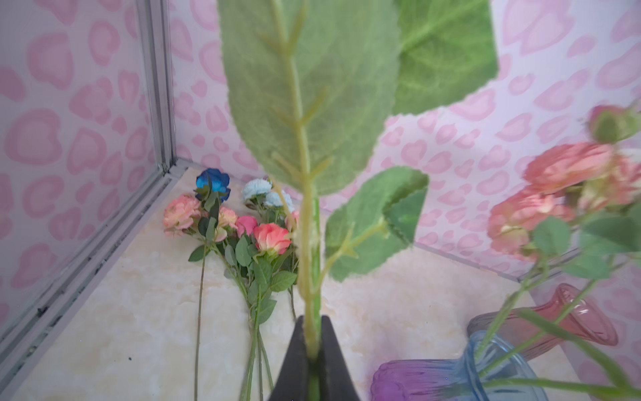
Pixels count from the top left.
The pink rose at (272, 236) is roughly 64 mm across.
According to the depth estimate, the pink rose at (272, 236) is 432 mm from the camera.
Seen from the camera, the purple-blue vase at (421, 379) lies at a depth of 313 mm.
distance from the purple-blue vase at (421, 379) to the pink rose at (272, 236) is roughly 309 mm
